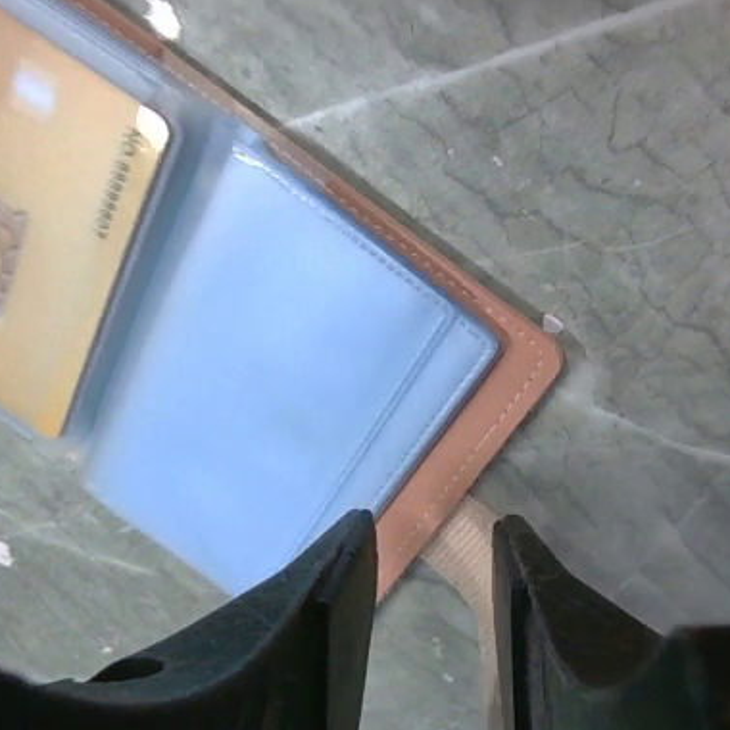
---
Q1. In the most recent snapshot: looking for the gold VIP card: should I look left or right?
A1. left

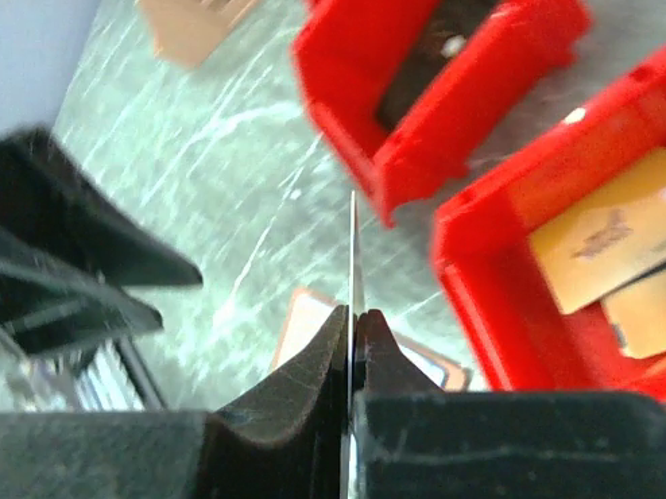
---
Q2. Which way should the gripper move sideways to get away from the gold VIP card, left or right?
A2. left

